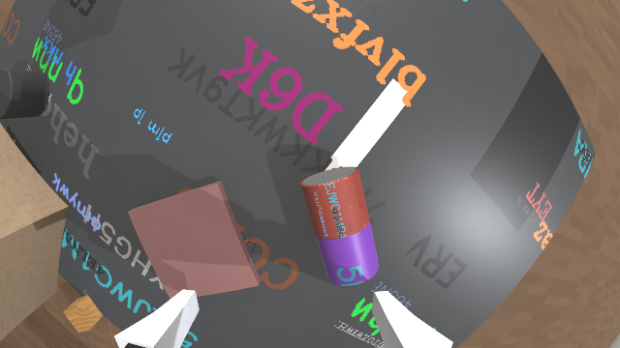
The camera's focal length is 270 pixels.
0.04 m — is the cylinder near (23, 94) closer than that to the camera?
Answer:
No
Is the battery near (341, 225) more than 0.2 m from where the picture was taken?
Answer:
No
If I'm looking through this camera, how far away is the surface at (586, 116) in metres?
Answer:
0.13 m
